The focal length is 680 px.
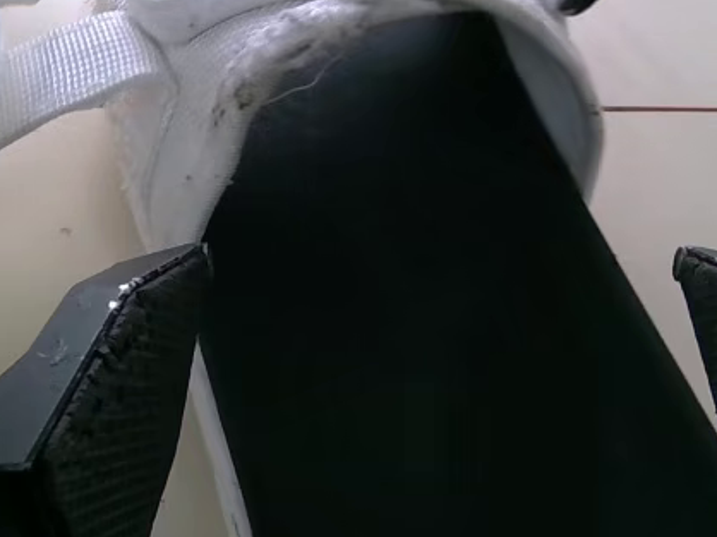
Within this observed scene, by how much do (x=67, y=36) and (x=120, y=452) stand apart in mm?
65

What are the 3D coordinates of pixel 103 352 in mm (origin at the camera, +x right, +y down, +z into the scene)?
(-25, 8, 67)

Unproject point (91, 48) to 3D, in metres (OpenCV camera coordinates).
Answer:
(-0.040, -0.033, 0.098)

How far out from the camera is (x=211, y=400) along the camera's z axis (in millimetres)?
105

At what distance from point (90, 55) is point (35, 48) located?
11mm

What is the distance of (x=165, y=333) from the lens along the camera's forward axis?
0.083 meters

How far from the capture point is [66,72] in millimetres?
98

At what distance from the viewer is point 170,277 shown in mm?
85

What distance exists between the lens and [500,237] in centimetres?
12.0

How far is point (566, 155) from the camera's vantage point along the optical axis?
0.127 m

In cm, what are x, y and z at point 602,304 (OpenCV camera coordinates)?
(4.3, 0.6, 11.6)

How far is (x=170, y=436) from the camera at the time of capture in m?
0.085

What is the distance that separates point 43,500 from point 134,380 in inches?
0.65

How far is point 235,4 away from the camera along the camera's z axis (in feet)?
0.317

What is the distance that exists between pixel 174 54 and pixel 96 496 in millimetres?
64

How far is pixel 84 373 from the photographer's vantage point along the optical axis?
2.54 inches

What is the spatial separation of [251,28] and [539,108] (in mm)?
60

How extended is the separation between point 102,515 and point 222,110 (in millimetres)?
55
